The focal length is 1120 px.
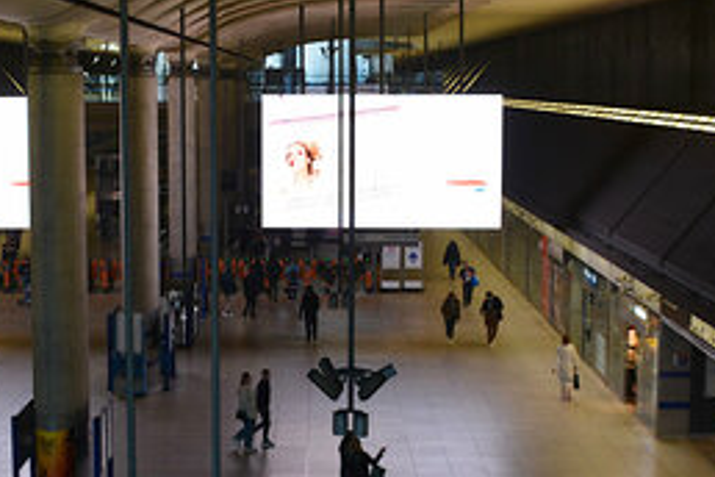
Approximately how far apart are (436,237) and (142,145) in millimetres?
17495

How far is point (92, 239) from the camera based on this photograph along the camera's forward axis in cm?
3464

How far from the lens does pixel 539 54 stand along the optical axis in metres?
28.1

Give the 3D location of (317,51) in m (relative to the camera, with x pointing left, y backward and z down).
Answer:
(1.85, -49.94, -8.41)

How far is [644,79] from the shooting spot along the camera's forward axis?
19244mm

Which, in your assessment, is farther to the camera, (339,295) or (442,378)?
(339,295)

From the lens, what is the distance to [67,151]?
558 inches

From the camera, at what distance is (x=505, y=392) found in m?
18.8

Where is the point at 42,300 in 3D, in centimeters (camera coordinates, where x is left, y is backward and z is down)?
(406, -1421, 80)

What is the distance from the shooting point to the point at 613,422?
17.2 metres

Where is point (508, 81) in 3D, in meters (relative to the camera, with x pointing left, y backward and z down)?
(-4.21, -31.82, -4.43)

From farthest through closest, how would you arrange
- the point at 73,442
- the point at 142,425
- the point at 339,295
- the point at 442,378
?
the point at 339,295 > the point at 442,378 > the point at 142,425 > the point at 73,442

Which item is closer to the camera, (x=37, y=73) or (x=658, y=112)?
(x=37, y=73)

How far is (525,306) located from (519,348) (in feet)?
15.3

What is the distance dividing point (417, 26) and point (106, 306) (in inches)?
459

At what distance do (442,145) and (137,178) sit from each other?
27.4 feet

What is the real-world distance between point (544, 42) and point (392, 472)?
15763 mm

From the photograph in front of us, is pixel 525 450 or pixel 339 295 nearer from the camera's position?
pixel 525 450

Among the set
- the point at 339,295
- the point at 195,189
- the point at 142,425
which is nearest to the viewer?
the point at 142,425

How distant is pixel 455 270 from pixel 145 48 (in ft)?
42.6

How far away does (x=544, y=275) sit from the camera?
24.7 m

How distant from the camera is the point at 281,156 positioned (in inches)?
606

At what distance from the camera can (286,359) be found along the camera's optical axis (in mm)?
20795
